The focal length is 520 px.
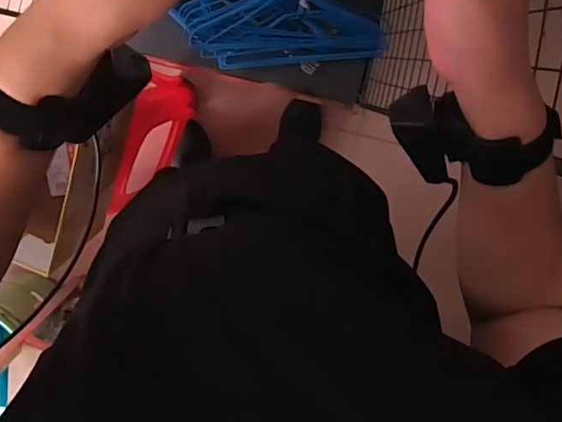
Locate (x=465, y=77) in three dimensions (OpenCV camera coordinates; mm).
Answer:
(102, -67, 265)

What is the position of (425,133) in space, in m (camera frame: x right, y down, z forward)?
(0.089, -0.044, 0.309)

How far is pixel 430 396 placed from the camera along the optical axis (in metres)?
0.600

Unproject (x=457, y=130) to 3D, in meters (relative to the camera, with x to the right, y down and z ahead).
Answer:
(0.109, -0.045, 0.306)

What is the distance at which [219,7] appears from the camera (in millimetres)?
1158

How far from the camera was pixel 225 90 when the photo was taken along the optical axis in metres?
1.389

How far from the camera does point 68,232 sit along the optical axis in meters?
0.795

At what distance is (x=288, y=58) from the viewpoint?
4.041 feet

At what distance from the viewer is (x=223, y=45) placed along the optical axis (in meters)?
1.193

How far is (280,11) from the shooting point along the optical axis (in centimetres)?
115.9

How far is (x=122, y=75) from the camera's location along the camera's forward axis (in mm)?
288

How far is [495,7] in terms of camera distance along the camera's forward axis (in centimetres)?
22.6
